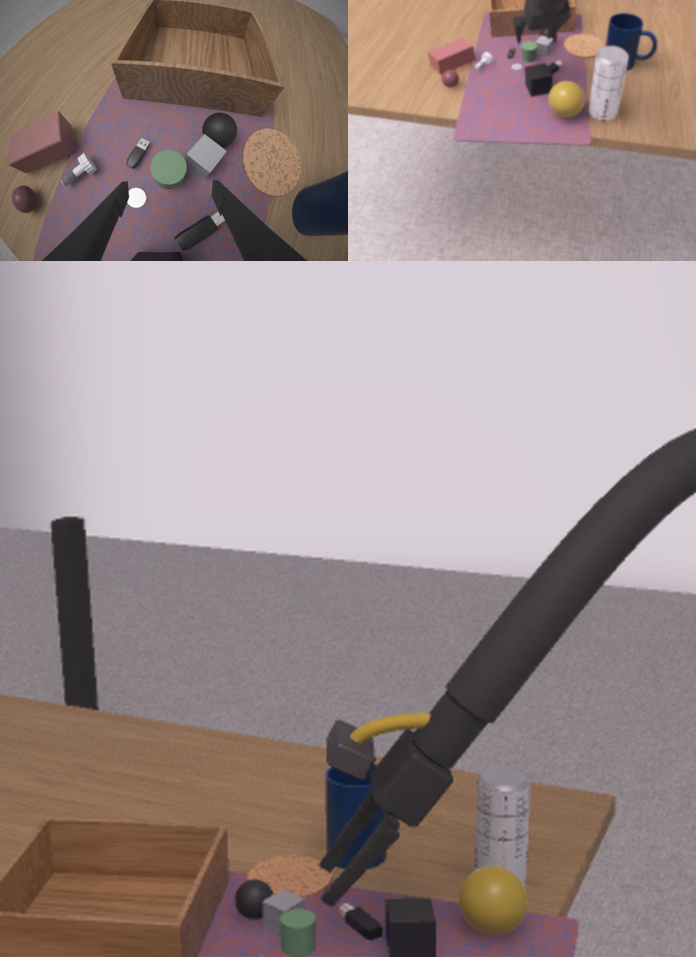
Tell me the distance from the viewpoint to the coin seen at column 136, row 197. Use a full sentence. The distance from the camera to the coin seen at column 136, row 197 is 6.9 inches.
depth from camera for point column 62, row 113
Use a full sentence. Point column 62, row 113 lies at roughly 9.0 inches from the camera.
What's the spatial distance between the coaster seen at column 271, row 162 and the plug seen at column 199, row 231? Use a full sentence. A straight line from the coaster seen at column 271, row 162 to the plug seen at column 199, row 231 would be 4.7 inches long.
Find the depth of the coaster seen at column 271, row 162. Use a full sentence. The range from the camera to the coaster seen at column 271, row 162 is 7.6 inches.
